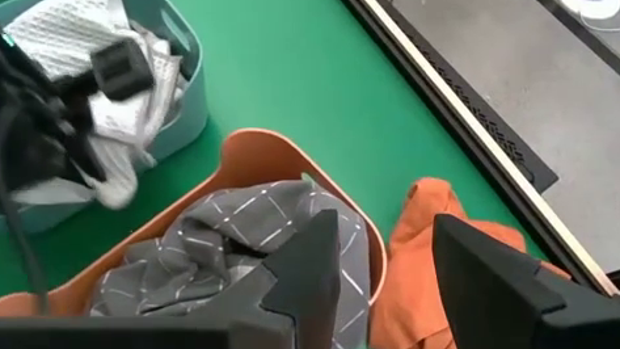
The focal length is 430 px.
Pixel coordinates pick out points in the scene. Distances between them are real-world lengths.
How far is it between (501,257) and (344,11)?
0.581m

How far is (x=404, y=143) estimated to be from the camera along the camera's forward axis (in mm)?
513

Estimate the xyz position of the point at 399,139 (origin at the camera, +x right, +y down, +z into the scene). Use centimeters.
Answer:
(11.0, -4.3, 51.5)

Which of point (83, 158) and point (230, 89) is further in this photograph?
point (230, 89)

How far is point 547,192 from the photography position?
1419 mm

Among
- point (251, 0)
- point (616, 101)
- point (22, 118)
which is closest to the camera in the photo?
point (22, 118)

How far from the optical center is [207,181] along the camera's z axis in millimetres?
415

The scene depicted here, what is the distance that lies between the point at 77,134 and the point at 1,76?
6.9cm

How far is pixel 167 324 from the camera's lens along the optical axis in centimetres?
3.6

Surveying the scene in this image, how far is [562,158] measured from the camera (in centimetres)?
147.7

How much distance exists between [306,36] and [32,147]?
1.277ft

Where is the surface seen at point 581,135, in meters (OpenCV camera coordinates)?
(1.030, -0.146, 1.515)

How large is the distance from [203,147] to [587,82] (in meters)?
1.718

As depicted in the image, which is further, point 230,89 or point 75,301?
point 230,89

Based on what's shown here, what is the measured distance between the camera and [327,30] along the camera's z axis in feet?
1.915

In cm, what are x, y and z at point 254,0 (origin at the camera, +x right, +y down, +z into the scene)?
(-7.7, -24.8, 60.5)

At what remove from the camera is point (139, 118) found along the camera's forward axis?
1.358ft

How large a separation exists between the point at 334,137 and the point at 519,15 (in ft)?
5.517

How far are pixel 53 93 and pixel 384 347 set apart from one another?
0.341 meters

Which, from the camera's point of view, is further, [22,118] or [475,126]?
[475,126]

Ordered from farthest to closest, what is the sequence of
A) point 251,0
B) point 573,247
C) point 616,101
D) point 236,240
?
1. point 616,101
2. point 251,0
3. point 573,247
4. point 236,240

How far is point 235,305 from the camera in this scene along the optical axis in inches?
2.45

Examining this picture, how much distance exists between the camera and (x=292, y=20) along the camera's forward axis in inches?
23.26
